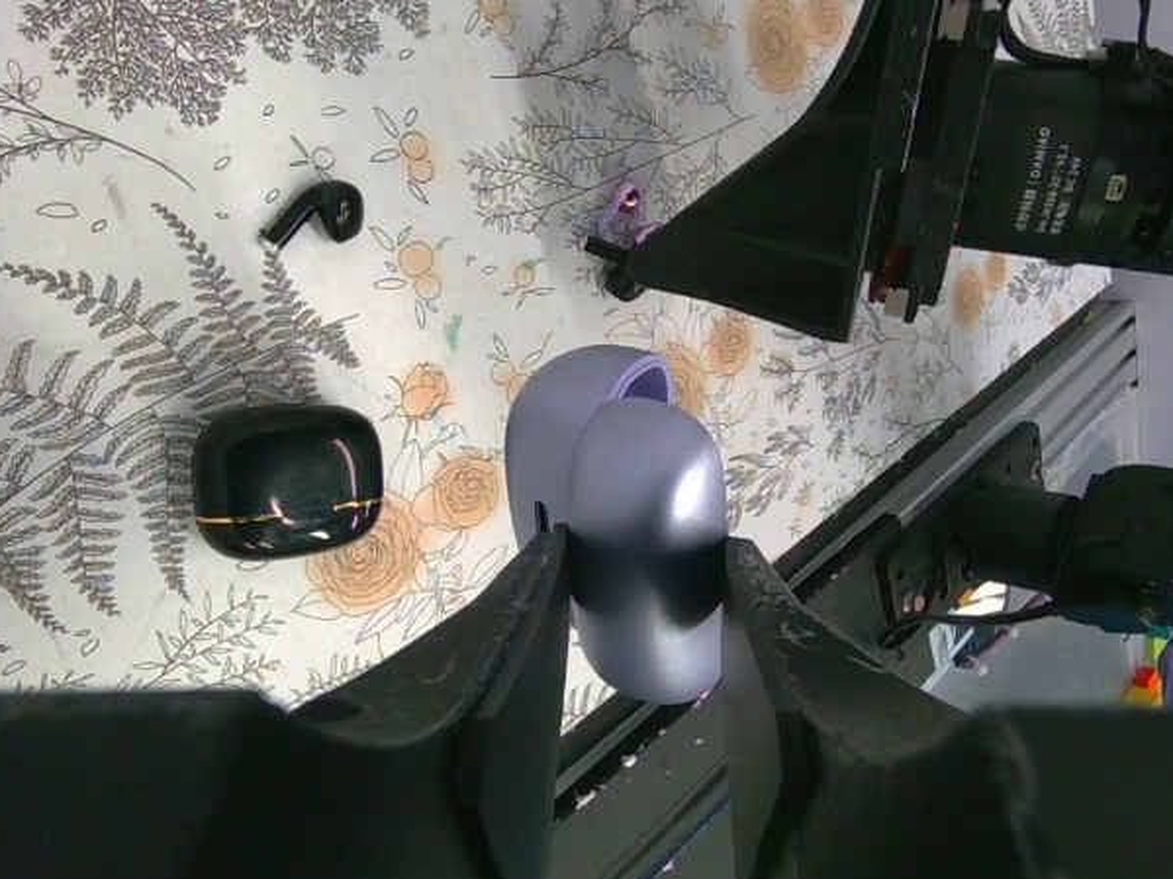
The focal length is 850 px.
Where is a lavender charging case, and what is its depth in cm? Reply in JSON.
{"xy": [611, 457], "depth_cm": 13.6}
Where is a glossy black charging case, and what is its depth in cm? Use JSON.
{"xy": [288, 468], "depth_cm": 23.8}
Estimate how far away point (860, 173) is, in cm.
24.4
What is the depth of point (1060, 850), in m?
0.031
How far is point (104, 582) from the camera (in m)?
0.230
